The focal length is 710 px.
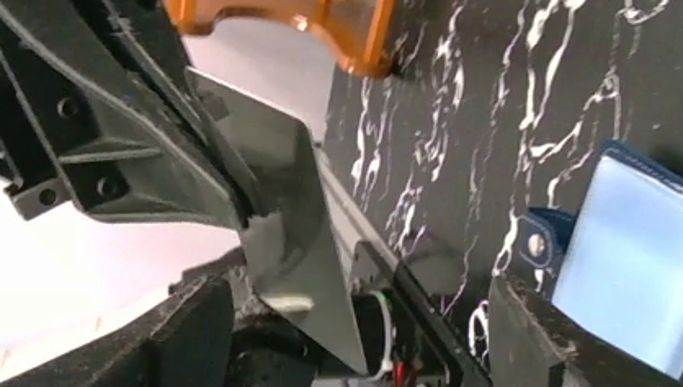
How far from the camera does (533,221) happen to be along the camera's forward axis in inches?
11.69

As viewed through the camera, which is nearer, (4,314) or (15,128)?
(15,128)

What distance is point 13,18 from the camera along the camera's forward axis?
214 millimetres

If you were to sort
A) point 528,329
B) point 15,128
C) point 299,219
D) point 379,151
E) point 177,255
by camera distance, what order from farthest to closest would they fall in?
point 177,255
point 379,151
point 15,128
point 299,219
point 528,329

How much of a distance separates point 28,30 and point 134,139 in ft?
0.141

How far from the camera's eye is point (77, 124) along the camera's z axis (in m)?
0.241

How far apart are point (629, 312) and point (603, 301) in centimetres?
1.3

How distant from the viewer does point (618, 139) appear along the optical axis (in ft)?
0.979

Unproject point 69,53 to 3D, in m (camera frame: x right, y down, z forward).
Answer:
(-0.080, -0.041, 0.215)

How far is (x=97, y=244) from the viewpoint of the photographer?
30.19 inches

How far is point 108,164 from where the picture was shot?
0.818 feet

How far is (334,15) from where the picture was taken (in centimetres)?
62.6

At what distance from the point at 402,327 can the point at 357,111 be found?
22.0 cm

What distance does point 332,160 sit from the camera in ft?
2.302

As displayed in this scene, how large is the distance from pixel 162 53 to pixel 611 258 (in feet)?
0.590

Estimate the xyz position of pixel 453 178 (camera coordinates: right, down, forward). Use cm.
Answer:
(7.2, -0.9, 44.7)

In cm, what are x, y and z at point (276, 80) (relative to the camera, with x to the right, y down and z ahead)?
(-6.6, -11.8, 75.1)

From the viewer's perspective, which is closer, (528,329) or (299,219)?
(528,329)

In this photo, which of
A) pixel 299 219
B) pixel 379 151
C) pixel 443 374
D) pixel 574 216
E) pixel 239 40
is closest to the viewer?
pixel 299 219

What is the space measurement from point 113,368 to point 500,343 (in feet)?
0.215

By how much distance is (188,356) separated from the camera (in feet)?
0.377

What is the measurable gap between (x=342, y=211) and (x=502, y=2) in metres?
0.301

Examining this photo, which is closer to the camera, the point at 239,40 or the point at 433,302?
the point at 433,302
